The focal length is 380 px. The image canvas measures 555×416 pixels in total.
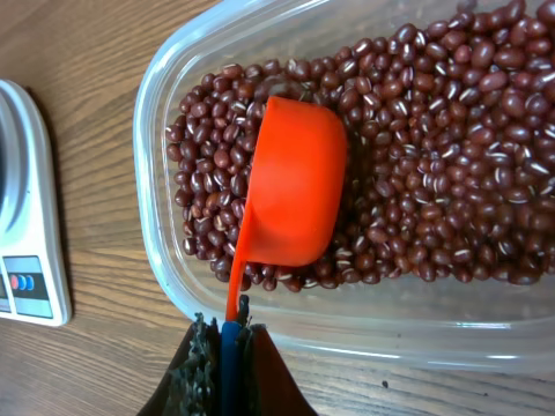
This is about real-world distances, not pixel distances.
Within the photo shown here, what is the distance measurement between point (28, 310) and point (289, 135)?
0.312m

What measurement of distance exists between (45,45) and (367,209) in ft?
1.028

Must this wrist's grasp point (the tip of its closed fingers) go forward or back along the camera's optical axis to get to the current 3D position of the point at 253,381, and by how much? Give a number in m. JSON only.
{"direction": "back", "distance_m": 0.029}

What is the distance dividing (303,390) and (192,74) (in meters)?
0.167

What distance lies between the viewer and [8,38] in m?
0.333

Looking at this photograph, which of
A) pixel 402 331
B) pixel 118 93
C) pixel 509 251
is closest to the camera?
pixel 509 251

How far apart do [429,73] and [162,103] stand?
100 millimetres

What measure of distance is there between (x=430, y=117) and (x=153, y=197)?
4.32 inches

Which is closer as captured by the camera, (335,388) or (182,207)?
(182,207)

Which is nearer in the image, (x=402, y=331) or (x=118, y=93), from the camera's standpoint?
(x=402, y=331)

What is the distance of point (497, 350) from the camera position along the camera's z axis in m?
0.159

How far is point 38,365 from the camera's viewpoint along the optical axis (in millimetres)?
337

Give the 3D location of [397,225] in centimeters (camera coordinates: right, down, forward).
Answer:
(4.5, 0.7, 14.8)

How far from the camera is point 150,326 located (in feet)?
0.843

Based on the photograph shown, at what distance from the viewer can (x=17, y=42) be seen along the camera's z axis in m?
0.325

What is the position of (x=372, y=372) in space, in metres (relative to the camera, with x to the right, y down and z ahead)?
(0.045, 0.079, 0.184)

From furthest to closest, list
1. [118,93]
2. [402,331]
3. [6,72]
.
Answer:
1. [6,72]
2. [118,93]
3. [402,331]

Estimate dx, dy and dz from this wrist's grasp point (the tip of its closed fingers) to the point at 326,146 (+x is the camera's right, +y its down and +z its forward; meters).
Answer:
(0.026, -0.055, 0.031)

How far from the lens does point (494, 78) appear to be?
0.126m

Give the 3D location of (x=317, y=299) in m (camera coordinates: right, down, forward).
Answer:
(0.020, 0.047, 0.196)

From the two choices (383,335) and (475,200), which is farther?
(383,335)

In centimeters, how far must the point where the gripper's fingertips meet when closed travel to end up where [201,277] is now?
6.0

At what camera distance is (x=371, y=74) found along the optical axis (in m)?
0.145

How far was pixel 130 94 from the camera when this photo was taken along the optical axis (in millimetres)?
255

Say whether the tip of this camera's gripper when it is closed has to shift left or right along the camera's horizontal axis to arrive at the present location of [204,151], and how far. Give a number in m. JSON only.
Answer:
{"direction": "left", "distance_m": 0.020}

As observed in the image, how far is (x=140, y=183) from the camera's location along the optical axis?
14.7 centimetres

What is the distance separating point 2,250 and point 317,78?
322 millimetres
